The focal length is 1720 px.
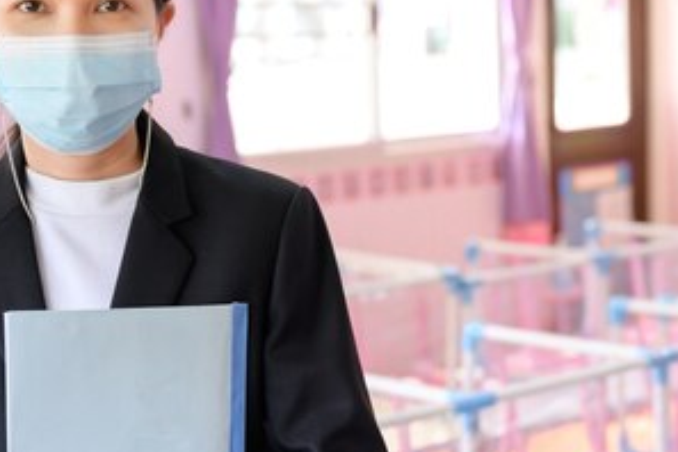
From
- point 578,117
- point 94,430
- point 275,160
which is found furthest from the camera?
point 578,117

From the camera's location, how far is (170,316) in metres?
1.15

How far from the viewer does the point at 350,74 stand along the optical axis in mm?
7143

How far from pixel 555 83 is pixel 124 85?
699cm

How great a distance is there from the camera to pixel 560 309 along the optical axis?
20.5 feet

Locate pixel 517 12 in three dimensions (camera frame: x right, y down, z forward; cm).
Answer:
(78, -94, 759)

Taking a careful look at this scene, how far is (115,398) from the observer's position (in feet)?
3.78

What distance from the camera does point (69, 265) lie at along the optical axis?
1.23 meters

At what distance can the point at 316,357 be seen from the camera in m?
1.20

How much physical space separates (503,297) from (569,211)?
2.40m

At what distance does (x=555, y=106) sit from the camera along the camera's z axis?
8.07 meters

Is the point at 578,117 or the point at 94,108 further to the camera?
the point at 578,117

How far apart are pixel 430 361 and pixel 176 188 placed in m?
4.35

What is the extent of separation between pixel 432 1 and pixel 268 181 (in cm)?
637

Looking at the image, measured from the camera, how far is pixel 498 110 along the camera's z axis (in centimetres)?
772

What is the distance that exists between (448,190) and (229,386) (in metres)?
6.33

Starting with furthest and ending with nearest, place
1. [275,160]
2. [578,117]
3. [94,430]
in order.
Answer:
1. [578,117]
2. [275,160]
3. [94,430]

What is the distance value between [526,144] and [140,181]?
21.3 ft

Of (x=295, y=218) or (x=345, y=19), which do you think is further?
(x=345, y=19)

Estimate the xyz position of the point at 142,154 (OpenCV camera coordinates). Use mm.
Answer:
(-145, -53, 1283)

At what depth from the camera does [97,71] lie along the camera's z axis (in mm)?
1195

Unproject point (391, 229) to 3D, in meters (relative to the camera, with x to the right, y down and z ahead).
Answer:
(0.22, 0.01, 7.22)

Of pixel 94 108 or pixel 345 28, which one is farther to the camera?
pixel 345 28
